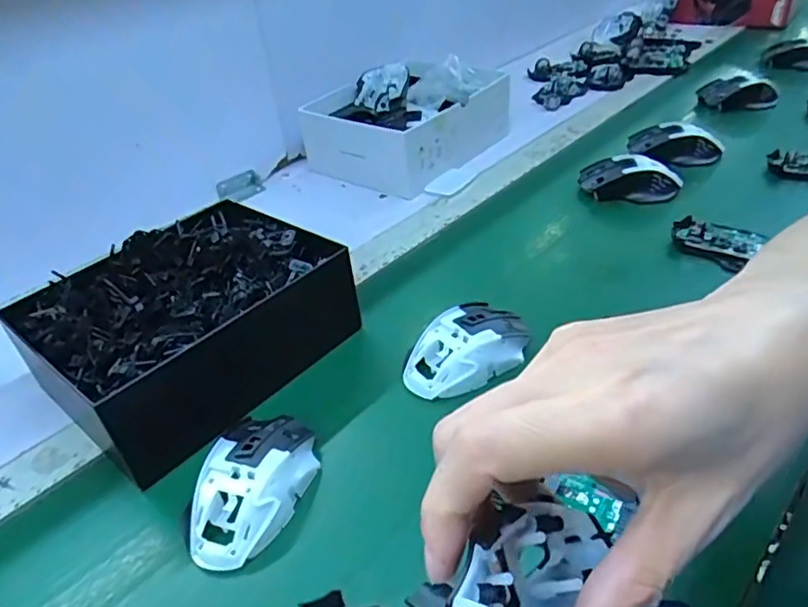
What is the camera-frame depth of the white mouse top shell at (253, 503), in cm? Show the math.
Edges: (292, 417), (201, 569)
True span across the view ≈ 12.2 cm
Span in pixels = √((292 − 201)² + (569 − 417)²) = 177 px
Focal length ≈ 610 px
Depth = focal length × true span ÷ span in pixels = 610 × 12.2 ÷ 177 = 42.0 cm
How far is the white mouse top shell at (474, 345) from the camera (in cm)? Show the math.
Edges: (403, 384), (520, 317)
True span across the view ≈ 11.1 cm
Span in pixels = √((520 − 403)² + (384 − 317)²) = 135 px
Depth = focal length × true span ÷ span in pixels = 610 × 11.1 ÷ 135 = 50.2 cm
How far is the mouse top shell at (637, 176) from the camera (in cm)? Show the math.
Edges: (578, 174), (683, 183)
True span across the view ≈ 12.4 cm
Span in pixels = √((683 − 578)² + (183 − 174)²) = 105 px
Depth = focal length × true span ÷ span in pixels = 610 × 12.4 ÷ 105 = 72.0 cm
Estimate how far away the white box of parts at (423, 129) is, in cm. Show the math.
Edges: (305, 153), (508, 118)
True span across the view ≈ 29.5 cm
Span in pixels = √((508 − 305)² + (153 − 118)²) = 206 px
Depth = focal length × true span ÷ span in pixels = 610 × 29.5 ÷ 206 = 87.4 cm
